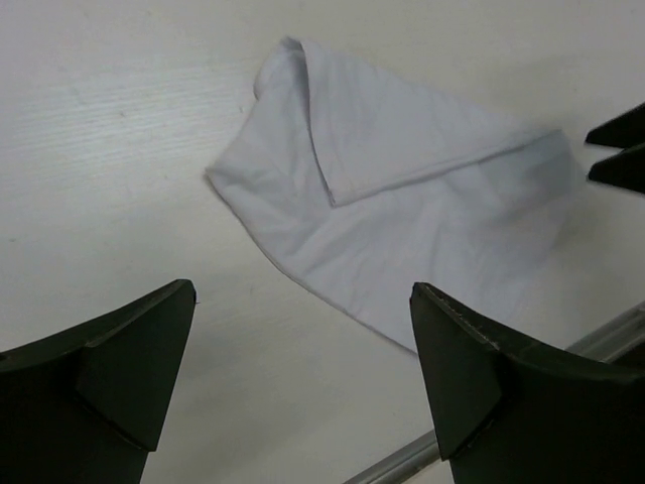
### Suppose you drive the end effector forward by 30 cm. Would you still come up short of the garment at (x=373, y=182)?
No.

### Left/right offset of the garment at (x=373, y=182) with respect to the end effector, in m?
0.058 m to the right.

